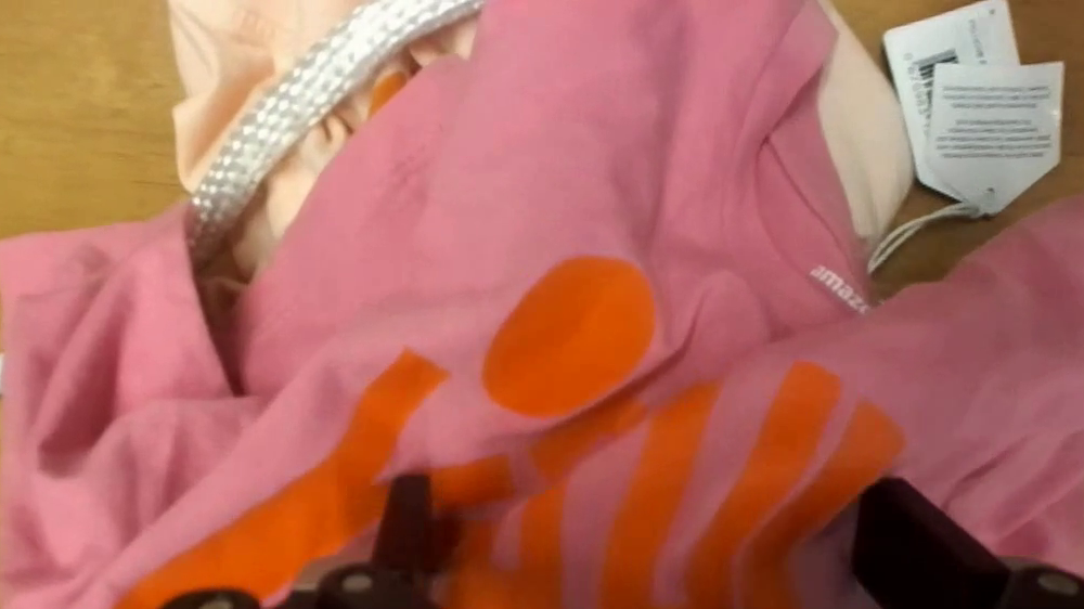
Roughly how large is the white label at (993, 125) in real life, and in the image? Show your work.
Physical size ≈ 3.8 cm
Edges: (990, 214), (996, 66)
Apparent size = √((996 − 990)² + (214 − 66)²) = 148 px
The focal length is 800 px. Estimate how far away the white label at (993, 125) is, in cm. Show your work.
Depth = focal length × physical size ÷ apparent size = 800 × 3.8 ÷ 148 = 20.5 cm
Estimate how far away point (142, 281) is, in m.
0.196
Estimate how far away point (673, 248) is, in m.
0.181
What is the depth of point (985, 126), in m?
0.209
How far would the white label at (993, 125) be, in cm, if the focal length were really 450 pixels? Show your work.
Depth = focal length × physical size ÷ apparent size = 450 × 3.8 ÷ 148 = 11.6 cm
